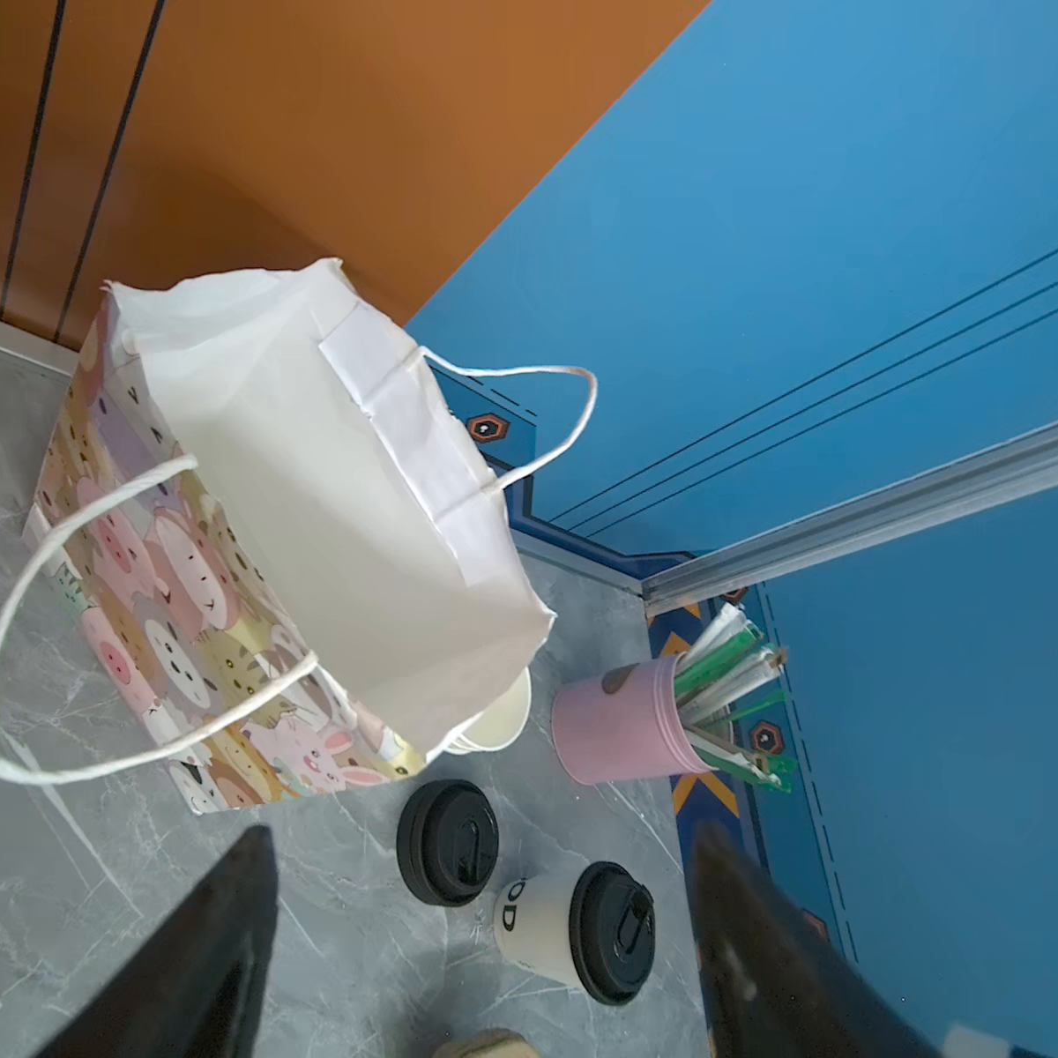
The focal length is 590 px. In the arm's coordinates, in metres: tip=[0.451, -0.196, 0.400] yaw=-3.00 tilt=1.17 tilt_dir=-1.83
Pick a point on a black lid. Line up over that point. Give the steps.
Black lid: pixel (445, 835)
Spot straight below the gripper: (30, 891)
Gap right in the picture: about 0.263 m
Gap up in the picture: about 0.037 m
Picture right, in the arm's axes = (cos(yaw), sin(yaw)) = (cos(-3.00), sin(-3.00)) = (-0.990, -0.141)
Picture up, in the arm's axes = (-sin(yaw), cos(yaw)) = (0.141, -0.990)
Move = gap right * picture right + gap up * picture up = 0.263 * (-0.990, -0.141) + 0.037 * (0.141, -0.990) = (-0.255, -0.074) m
Goal = tip + move = (0.451, -0.196) + (-0.255, -0.074) = (0.196, -0.270) m
Distance to move = sqrt((-0.255)^2 + (-0.074)^2) = 0.266 m
Lined up already (within 0.02 m)? 0.266 >= 0.02, so no
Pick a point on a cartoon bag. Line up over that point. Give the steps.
Cartoon bag: pixel (251, 655)
Spot straight below the gripper: (30, 891)
Gap right in the picture: about 0.019 m
Gap up in the picture: about 0.080 m
Picture right, in the arm's axes = (cos(yaw), sin(yaw)) = (cos(-3.00), sin(-3.00)) = (-0.990, -0.141)
Picture up, in the arm's axes = (-sin(yaw), cos(yaw)) = (0.141, -0.990)
Move = gap right * picture right + gap up * picture up = 0.019 * (-0.990, -0.141) + 0.080 * (0.141, -0.990) = (-0.008, -0.082) m
Goal = tip + move = (0.451, -0.196) + (-0.008, -0.082) = (0.443, -0.278) m
Distance to move = sqrt((-0.008)^2 + (-0.082)^2) = 0.082 m
Lined up already (within 0.02 m)? 0.082 >= 0.02, so no
